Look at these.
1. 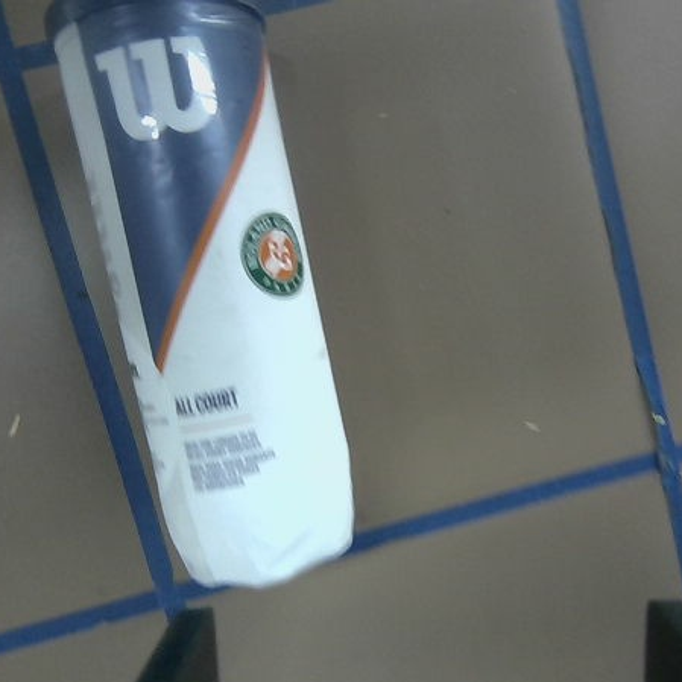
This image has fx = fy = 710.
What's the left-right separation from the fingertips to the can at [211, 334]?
2.6 inches to the left.

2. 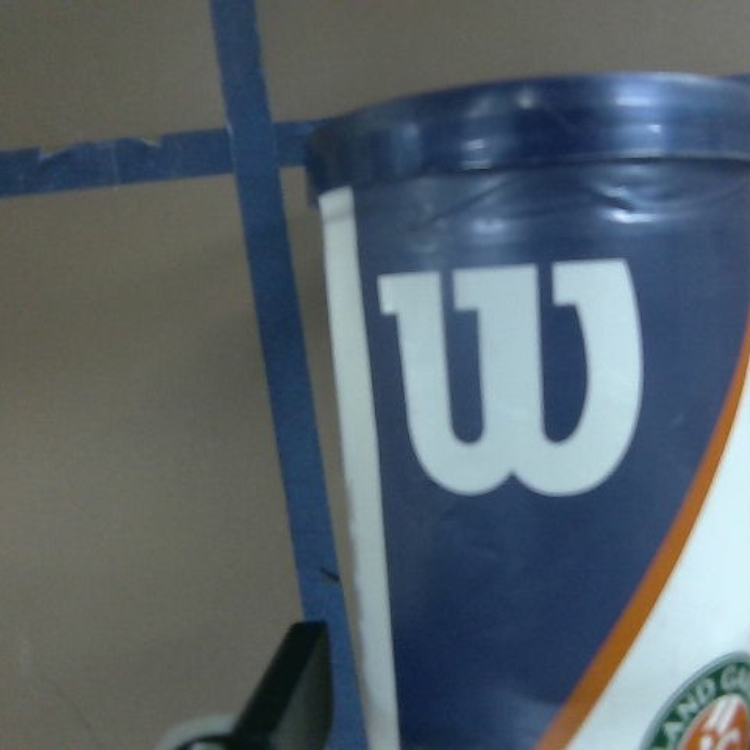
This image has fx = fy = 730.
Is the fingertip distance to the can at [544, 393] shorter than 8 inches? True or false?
True.

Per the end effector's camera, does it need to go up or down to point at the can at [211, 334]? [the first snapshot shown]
Up.

